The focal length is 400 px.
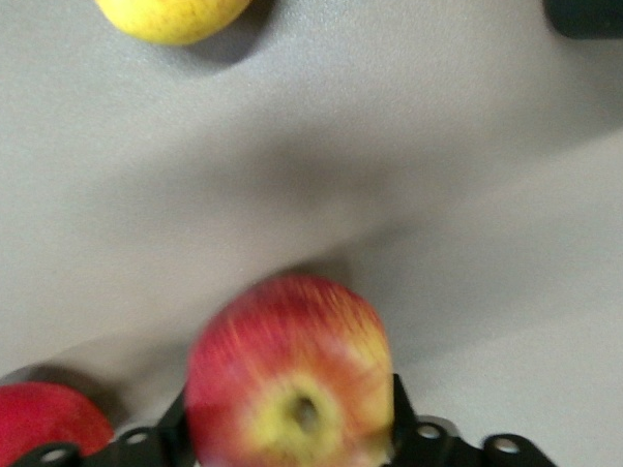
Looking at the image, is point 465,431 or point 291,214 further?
point 465,431

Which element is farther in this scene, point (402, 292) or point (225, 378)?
point (402, 292)

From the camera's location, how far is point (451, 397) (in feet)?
0.628

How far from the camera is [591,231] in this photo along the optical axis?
16.3cm

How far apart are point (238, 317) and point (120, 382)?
0.298 feet

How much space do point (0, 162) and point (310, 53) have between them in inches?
4.57

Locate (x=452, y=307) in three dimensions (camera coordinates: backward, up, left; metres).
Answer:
(-0.173, -0.032, -0.062)

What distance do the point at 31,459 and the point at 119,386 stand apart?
82 mm

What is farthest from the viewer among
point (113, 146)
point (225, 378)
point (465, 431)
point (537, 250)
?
point (465, 431)

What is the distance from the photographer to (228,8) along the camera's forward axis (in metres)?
0.101

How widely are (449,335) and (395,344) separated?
0.025 m

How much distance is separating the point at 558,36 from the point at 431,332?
124 millimetres

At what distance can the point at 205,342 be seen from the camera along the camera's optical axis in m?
0.129

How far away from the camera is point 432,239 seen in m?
0.161

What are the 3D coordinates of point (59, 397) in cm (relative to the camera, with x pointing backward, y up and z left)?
(-15.9, -6.5, 10.0)

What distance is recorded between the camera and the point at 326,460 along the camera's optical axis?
0.121m

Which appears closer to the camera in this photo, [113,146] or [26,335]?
[113,146]

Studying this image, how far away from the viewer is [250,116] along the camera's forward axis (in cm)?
14.1

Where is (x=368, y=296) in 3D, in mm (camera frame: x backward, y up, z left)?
(-169, -27, -24)

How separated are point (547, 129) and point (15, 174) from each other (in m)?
0.195

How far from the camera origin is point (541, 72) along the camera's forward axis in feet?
0.459

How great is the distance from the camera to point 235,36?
0.131 metres

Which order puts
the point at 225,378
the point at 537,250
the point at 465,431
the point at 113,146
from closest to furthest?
the point at 225,378, the point at 113,146, the point at 537,250, the point at 465,431
